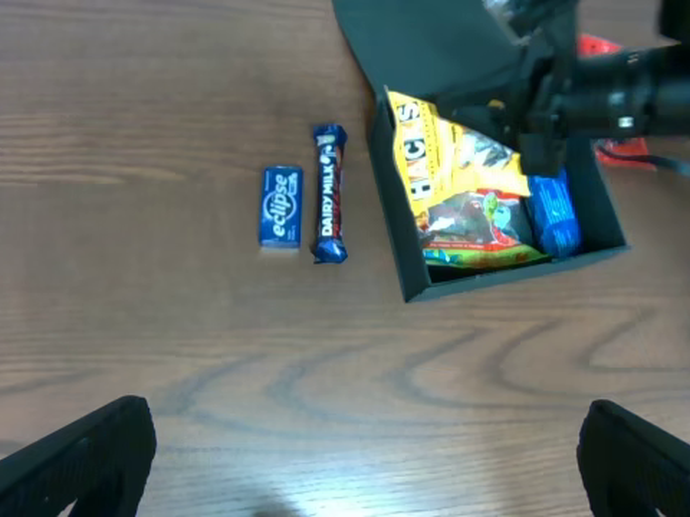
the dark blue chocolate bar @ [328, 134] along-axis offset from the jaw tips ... 40.9 centimeters
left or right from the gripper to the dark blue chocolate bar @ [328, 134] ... left
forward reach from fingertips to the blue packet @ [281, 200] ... 36.0 centimeters
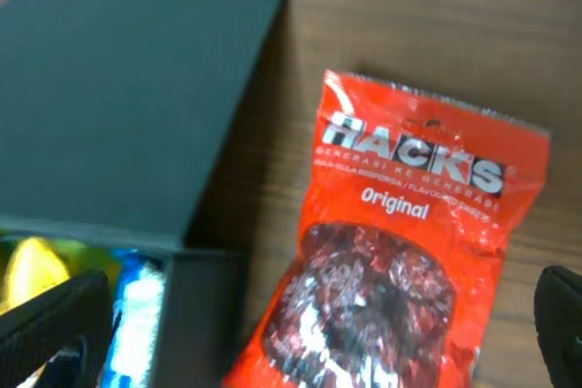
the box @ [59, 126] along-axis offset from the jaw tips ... 12.0 centimeters
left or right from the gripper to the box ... left
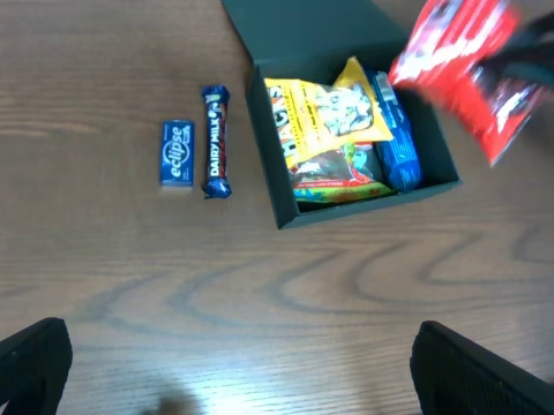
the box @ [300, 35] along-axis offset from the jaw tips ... 43.2 centimeters
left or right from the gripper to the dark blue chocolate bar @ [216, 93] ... left
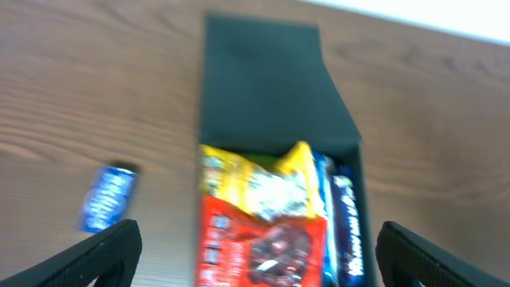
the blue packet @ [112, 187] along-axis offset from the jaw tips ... 18.0 centimeters
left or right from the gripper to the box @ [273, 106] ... right
